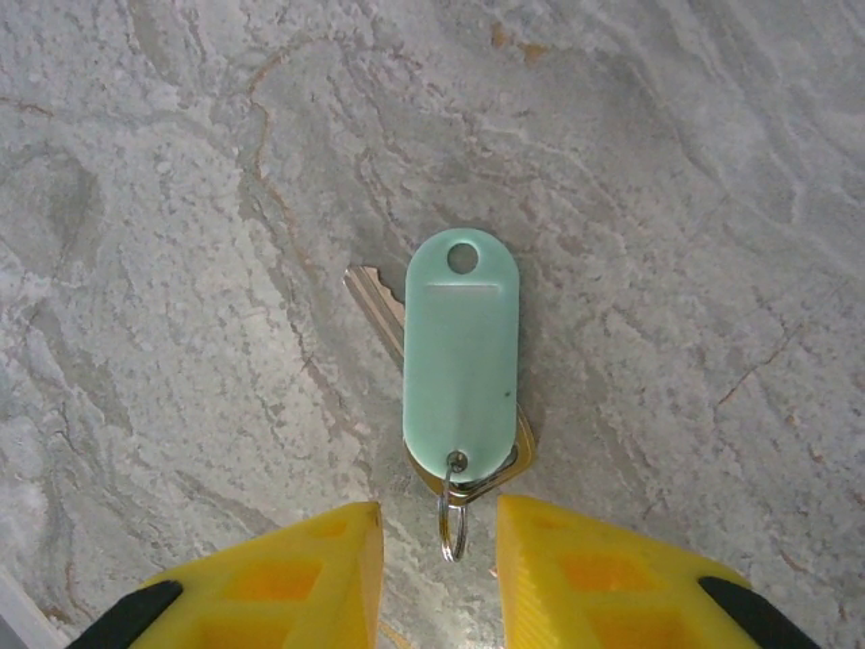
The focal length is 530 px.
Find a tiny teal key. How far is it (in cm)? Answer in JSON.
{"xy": [461, 310], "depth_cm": 10.4}
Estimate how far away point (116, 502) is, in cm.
12.2
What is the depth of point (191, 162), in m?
0.114
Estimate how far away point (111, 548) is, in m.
0.123
